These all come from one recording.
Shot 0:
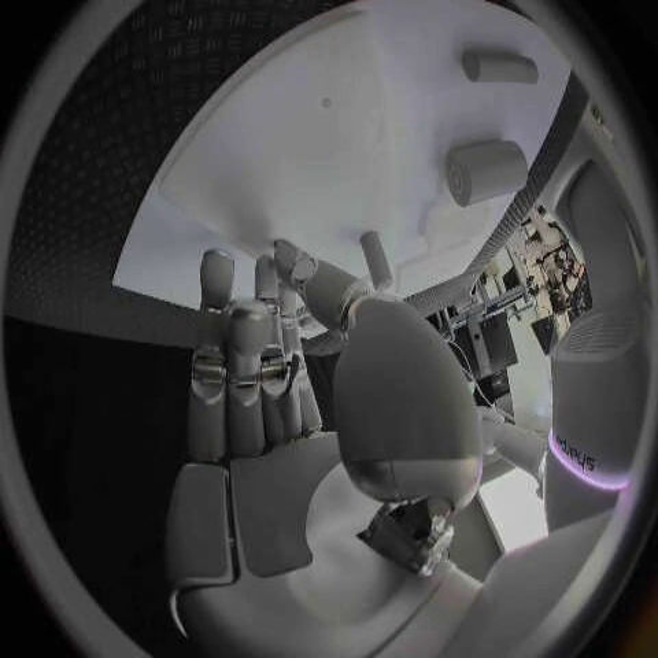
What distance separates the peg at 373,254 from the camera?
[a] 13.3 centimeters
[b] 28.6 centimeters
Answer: [a]
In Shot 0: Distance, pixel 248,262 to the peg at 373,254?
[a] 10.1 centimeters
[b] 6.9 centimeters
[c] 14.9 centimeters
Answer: [a]
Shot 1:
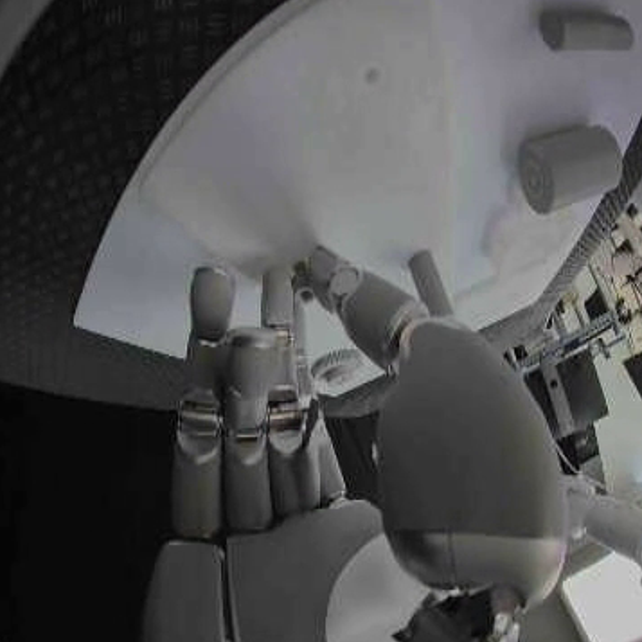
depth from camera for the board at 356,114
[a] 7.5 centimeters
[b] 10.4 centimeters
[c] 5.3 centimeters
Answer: [a]
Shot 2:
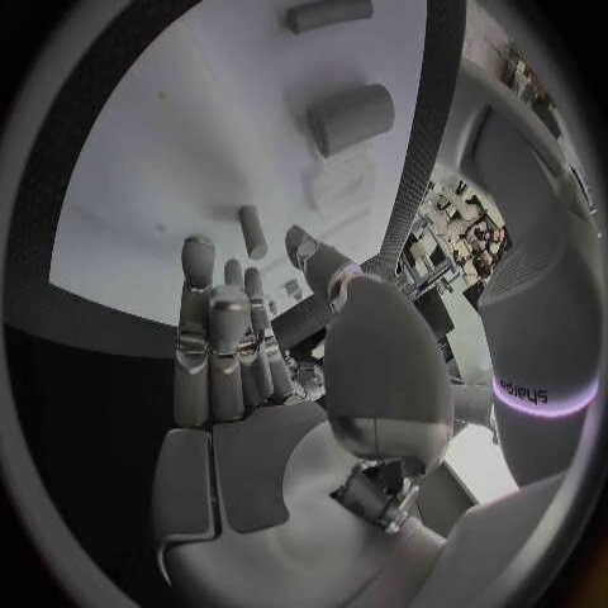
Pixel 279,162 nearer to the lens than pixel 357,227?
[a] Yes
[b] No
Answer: [a]
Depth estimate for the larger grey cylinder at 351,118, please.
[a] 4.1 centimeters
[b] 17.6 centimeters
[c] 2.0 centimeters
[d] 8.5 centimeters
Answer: [d]
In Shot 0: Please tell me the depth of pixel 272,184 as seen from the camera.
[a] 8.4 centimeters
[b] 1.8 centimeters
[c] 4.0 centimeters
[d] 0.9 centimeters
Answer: [a]
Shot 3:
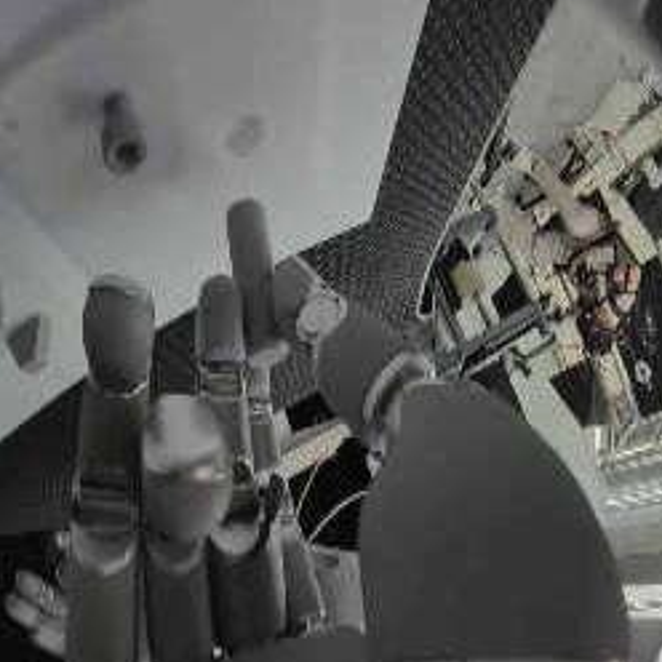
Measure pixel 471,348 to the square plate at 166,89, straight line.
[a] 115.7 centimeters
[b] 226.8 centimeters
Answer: [a]
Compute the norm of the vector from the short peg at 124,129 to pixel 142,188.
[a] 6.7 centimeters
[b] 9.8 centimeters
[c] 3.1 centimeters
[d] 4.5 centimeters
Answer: [d]
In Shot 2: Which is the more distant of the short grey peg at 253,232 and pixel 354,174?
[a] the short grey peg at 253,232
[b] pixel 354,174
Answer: [b]
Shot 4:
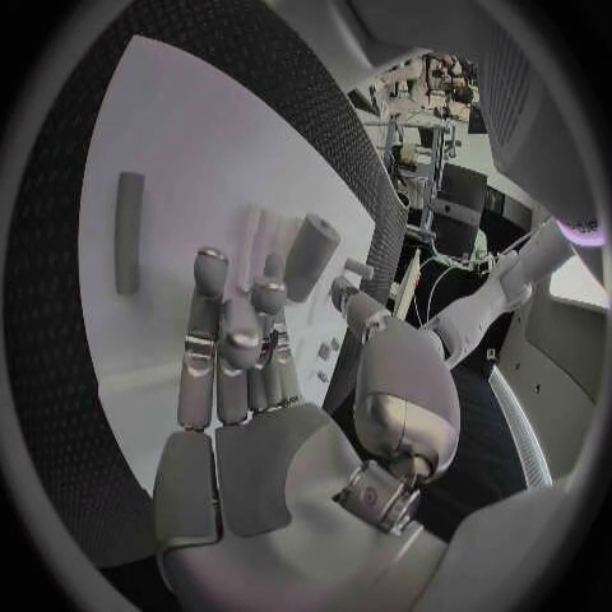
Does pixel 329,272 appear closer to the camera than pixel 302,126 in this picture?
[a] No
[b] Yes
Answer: [a]
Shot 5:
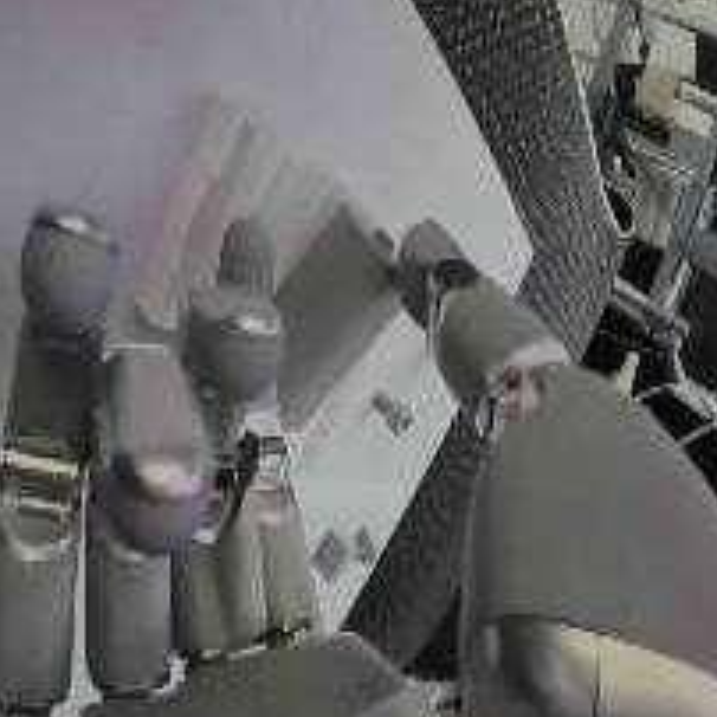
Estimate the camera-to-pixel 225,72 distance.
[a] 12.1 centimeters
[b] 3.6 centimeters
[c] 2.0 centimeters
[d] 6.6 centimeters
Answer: [a]
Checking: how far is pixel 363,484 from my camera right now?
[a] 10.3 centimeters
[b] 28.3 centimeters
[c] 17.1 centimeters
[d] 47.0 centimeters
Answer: [b]
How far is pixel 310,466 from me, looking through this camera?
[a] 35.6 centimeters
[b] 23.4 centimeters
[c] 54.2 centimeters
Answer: [b]
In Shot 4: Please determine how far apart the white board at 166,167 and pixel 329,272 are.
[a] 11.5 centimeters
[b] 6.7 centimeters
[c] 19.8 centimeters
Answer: [c]
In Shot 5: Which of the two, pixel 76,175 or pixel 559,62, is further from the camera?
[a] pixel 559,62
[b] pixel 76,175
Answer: [a]
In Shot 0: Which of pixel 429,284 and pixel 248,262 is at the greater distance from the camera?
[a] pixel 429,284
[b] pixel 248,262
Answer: [a]
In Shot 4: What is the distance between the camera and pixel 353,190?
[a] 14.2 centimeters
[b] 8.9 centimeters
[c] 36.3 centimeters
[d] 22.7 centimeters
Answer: [d]
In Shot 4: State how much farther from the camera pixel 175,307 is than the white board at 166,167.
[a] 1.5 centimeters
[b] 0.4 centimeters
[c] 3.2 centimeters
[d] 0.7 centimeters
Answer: [c]
